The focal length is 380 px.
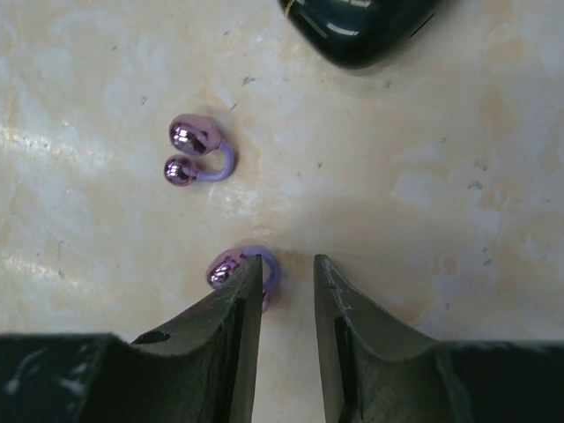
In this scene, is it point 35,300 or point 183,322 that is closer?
point 183,322

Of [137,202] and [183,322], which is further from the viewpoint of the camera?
[137,202]

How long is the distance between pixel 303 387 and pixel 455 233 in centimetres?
9.5

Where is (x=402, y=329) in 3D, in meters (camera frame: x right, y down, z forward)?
(0.026, 0.025, 0.080)

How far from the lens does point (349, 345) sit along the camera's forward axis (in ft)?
0.234

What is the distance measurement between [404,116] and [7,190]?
189 mm

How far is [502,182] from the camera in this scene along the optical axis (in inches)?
4.86

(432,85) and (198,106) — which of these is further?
(198,106)

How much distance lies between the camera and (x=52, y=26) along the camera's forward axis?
0.160 meters

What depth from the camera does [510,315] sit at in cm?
13.3

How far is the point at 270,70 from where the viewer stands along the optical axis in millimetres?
138

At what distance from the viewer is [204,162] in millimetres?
153

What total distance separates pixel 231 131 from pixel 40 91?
92mm

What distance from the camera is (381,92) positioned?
0.420ft

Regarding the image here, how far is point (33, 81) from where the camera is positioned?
0.170m

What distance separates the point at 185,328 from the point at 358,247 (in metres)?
0.081

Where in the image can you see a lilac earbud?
[228,267]

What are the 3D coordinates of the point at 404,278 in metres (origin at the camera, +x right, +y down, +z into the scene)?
(0.046, 0.025, 0.142)
